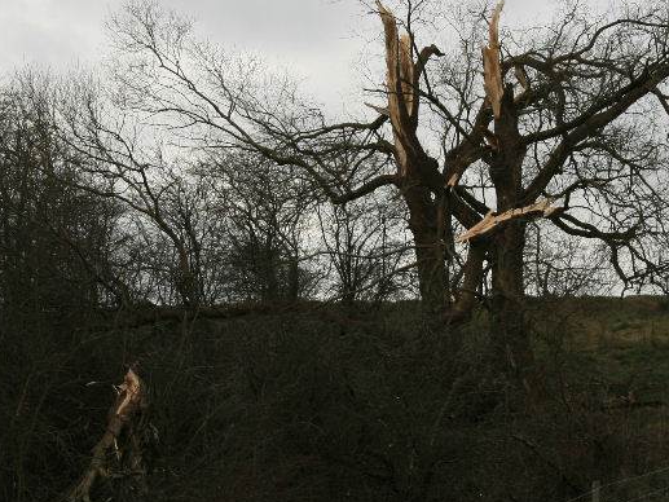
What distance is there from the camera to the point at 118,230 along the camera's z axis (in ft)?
76.3

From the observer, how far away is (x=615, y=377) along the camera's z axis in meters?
22.9

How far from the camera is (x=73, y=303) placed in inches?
724

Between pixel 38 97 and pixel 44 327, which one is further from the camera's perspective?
pixel 38 97

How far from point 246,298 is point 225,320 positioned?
1601 millimetres

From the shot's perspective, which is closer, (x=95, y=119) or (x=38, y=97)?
(x=95, y=119)

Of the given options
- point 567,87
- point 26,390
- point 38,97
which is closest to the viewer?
point 26,390

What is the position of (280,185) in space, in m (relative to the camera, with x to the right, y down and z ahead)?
(-1.00, -1.21, 20.44)

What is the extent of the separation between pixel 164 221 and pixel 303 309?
5203 mm

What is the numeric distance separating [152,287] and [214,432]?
6962 mm

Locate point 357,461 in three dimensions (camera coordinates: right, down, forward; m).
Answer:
(0.35, 3.06, 16.30)

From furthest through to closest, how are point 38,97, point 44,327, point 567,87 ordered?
point 38,97
point 567,87
point 44,327

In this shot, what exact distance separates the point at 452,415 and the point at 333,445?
7.77 feet

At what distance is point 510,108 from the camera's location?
2045 centimetres

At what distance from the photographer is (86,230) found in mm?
22080

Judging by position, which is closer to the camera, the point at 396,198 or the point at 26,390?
the point at 26,390

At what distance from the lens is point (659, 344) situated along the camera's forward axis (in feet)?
82.4

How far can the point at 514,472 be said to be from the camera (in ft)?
57.0

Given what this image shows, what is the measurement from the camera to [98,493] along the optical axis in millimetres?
14079

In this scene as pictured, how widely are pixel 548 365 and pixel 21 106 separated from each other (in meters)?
15.5

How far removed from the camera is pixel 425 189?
70.8 feet

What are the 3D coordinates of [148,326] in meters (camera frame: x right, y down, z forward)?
(-3.03, 1.22, 18.25)

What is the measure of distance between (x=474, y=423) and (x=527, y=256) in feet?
10.4
